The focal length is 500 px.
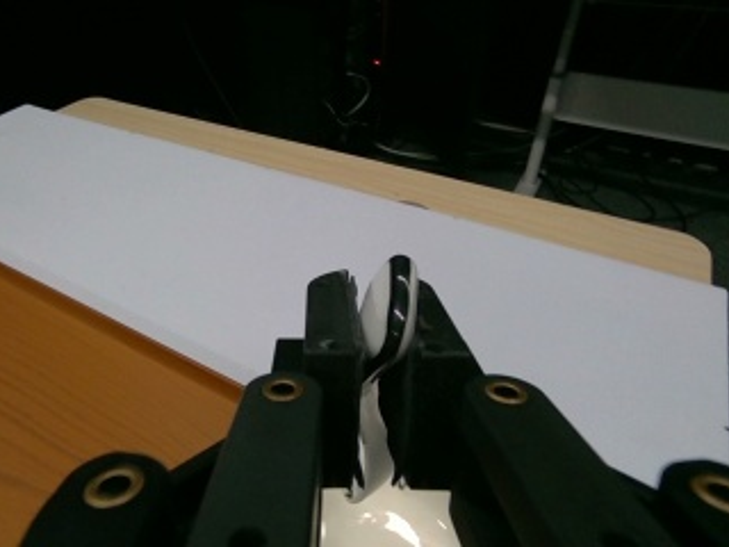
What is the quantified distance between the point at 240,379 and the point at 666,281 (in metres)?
0.317

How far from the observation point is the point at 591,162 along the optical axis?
199.7 cm

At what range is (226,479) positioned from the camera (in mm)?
52

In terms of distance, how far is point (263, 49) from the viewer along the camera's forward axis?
1.522 m

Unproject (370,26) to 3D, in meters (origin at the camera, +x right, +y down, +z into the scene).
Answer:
(0.016, -0.875, 1.755)

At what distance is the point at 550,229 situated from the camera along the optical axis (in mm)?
466

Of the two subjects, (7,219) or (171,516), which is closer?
(171,516)

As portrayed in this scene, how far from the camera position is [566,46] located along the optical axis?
1.463 meters

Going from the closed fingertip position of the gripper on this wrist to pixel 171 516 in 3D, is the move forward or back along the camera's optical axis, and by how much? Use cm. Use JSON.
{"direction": "back", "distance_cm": 5.9}

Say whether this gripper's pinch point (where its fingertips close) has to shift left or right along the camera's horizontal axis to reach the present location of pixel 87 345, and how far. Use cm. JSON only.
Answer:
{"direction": "left", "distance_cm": 18.5}

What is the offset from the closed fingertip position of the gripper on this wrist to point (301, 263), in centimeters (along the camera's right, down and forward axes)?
(-4.8, -1.5, 27.9)

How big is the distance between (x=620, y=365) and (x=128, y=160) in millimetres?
492

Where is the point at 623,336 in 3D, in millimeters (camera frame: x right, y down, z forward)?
(169, 41, 344)

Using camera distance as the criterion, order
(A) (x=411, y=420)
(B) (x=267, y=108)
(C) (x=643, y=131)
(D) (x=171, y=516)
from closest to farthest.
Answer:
1. (D) (x=171, y=516)
2. (A) (x=411, y=420)
3. (C) (x=643, y=131)
4. (B) (x=267, y=108)

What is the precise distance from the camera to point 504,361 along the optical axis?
1.065 ft

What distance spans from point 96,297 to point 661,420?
0.381 metres

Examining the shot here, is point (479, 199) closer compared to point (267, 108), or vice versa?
point (479, 199)

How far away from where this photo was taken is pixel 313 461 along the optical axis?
0.056 meters

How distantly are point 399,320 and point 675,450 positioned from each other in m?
0.271

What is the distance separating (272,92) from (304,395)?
1.679 m

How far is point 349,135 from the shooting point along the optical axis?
1.800 metres

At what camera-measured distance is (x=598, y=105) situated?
1.495 m

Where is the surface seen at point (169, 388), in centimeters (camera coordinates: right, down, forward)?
(-12.0, 7.1, 29.4)

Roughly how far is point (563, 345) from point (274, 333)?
19.1 cm

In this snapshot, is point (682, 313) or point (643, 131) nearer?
point (682, 313)

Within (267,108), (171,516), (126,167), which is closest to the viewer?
(171,516)

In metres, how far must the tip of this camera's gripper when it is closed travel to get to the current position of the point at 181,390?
0.222
